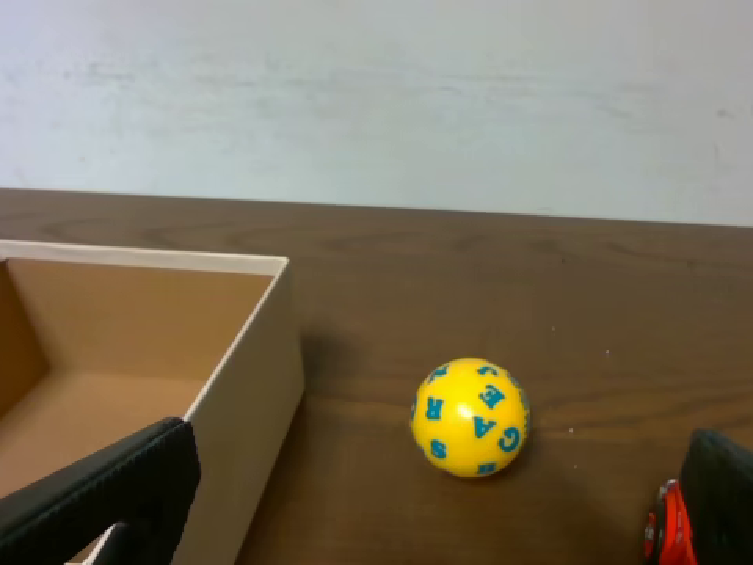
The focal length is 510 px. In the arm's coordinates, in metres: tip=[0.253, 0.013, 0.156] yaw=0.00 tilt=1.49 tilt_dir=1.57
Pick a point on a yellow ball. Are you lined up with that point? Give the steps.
Yellow ball: at (469, 407)
Spot straight below the gripper: below the picture
Error right in the picture ≈ 0.016 m
Error up in the picture ≈ 0.129 m
Picture right, in the arm's axes = (cos(yaw), sin(yaw)) = (cos(0.00), sin(0.00)) = (1.000, 0.000)
Picture up, in the arm's axes = (-sin(yaw), cos(yaw)) = (0.000, 1.000)
Move = error right × picture right + error up × picture up = 0.016 × (1.000, 0.000) + 0.129 × (0.000, 1.000) = (0.016, 0.129) m
New position = tip + move = (0.253, 0.013) + (0.016, 0.129) = (0.269, 0.142) m
Distance to move = √(0.016² + 0.129²) = 0.130 m
Lined up (within 0.02 m)? 0.130 ≥ 0.02, so no
